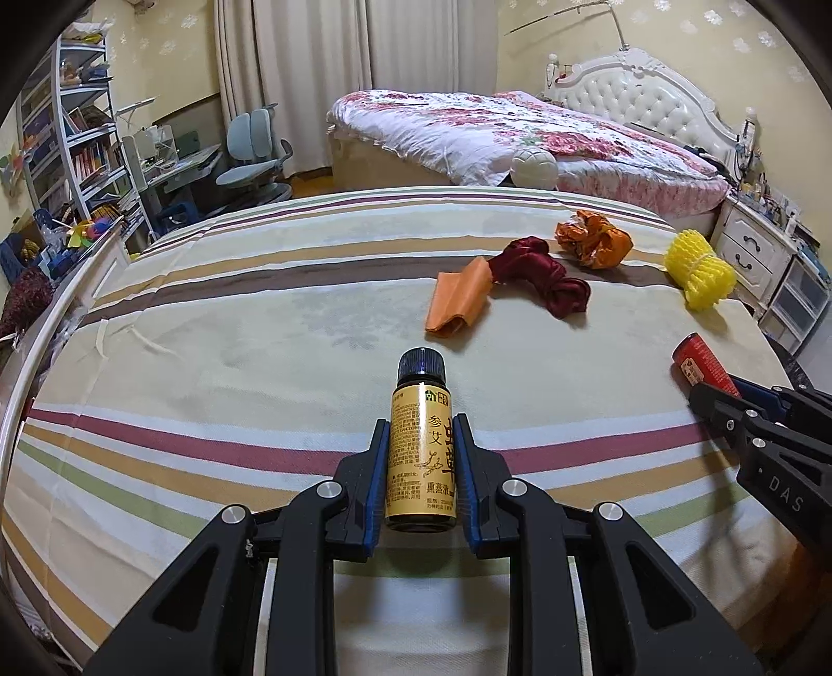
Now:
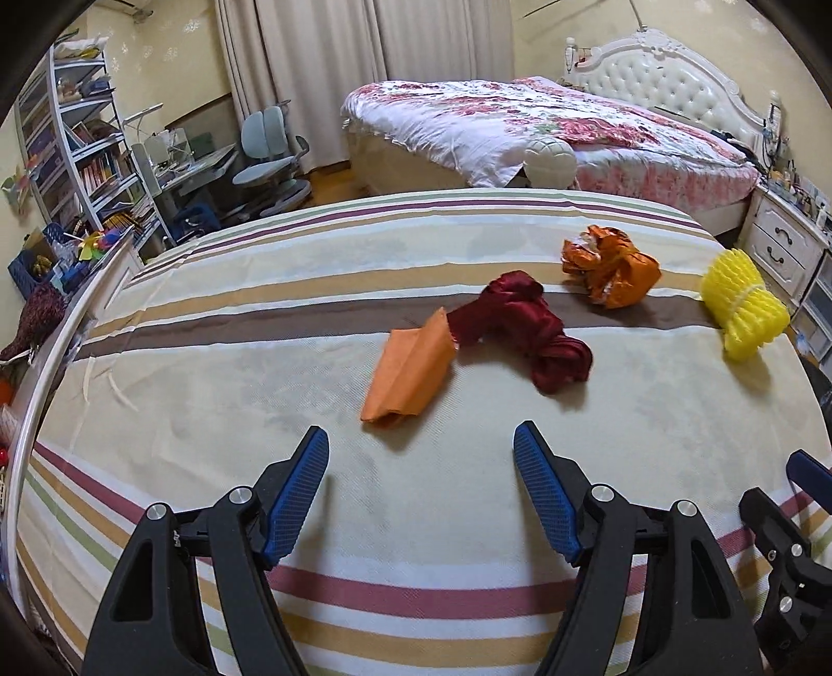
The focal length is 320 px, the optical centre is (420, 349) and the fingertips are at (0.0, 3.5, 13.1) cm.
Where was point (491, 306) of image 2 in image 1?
[515, 256]
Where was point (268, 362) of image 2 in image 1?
[325, 301]
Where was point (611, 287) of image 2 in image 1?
[596, 253]
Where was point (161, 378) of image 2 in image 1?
[204, 323]
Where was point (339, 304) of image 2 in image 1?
[382, 260]
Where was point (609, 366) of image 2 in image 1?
[600, 305]
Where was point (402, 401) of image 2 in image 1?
[464, 311]
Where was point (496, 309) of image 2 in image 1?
[519, 258]
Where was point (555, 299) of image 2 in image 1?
[556, 260]
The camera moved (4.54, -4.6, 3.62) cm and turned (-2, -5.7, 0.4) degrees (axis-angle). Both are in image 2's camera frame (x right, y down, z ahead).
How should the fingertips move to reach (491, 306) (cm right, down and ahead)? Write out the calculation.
Match in image 1: (515, 256)
Lens distortion: too large to triangulate
Depth ≈ 14.5 cm
Right of the camera = (x - centre x) · depth / focal length = (491 - 420) · 14.5 / 320 = 3.2 cm
Down from the camera = (y - centre y) · depth / focal length = (306 - 349) · 14.5 / 320 = -1.9 cm
From the fingertips = (right, down, depth) - fingertips = (3.2, -1.9, 14.5) - (0.0, 3.5, 13.1) = (3.2, -5.4, 1.4) cm
Would the fingertips close on that exact spot? no
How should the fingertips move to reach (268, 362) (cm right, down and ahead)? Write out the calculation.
Match in image 1: (325, 301)
Lens distortion: too large to triangulate
Depth ≈ 16.9 cm
Right of the camera ≈ -8.7 cm
Down from the camera ≈ 0.7 cm
From the fingertips = (right, down, depth) - fingertips = (-8.7, 0.7, 16.9) - (0.0, 3.5, 13.1) = (-8.7, -2.8, 3.8) cm
Would the fingertips close on that exact spot? no
